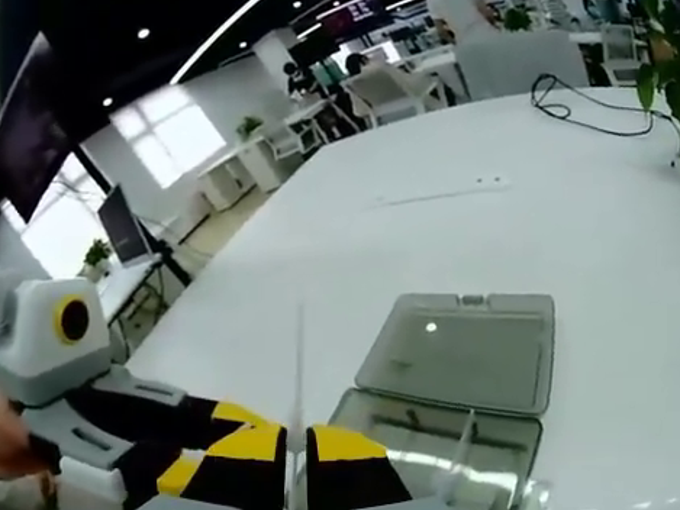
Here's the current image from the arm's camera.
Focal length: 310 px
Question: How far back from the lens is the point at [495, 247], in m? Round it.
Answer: 0.35 m

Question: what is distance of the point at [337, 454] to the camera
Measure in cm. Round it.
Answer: 8 cm

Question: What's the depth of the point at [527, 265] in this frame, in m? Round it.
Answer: 0.30 m

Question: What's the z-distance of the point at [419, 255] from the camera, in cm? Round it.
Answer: 41 cm

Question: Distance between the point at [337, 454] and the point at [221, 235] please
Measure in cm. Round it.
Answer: 397 cm

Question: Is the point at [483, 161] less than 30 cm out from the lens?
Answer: nope

